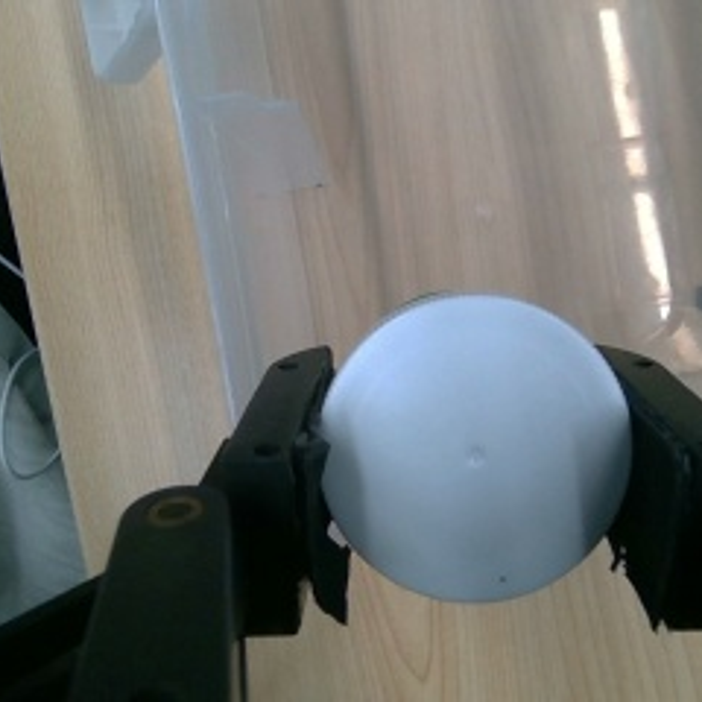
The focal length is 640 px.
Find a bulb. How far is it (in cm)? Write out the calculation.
Location: (469, 469)
Edge pixels: (475, 296), (475, 601)
Apparent size = 601 - 296 = 305 px
Physical size ≈ 4.1 cm
Distance from the camera = focal length · physical size / apparent size = 640 · 4.1 / 305 = 8.6 cm
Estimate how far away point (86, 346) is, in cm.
23.5
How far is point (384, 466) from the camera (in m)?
0.084
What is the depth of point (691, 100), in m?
0.230
